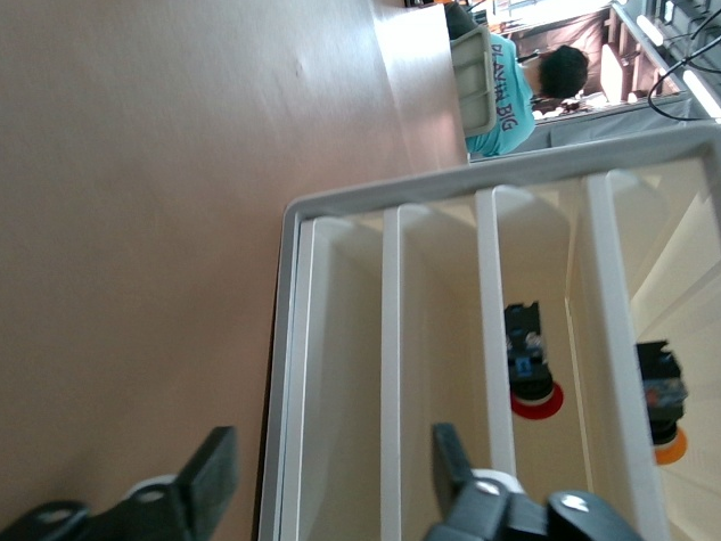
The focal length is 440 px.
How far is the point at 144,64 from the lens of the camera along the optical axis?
22.7 centimetres

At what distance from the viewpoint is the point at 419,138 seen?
84.8cm

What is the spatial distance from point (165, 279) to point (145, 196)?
0.141 ft

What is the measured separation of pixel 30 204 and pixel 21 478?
10.1 cm

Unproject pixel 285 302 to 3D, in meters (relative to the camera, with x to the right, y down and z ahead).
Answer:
(-0.054, 0.023, 0.318)

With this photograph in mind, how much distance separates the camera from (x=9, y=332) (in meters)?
0.16

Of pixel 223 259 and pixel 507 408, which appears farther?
pixel 223 259

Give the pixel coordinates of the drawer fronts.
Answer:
(440, 341)

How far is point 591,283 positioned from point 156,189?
0.823 feet

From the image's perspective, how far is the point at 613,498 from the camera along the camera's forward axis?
0.771 ft

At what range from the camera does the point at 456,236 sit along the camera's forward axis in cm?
32.8

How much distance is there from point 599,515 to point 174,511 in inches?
3.91

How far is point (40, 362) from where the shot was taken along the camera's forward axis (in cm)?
16.6

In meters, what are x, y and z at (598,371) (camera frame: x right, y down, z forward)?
(0.141, 0.060, 0.259)

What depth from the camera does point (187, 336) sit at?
238mm

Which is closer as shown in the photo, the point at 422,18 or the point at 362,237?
the point at 362,237

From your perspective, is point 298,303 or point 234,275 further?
point 298,303

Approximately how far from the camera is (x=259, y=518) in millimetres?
281
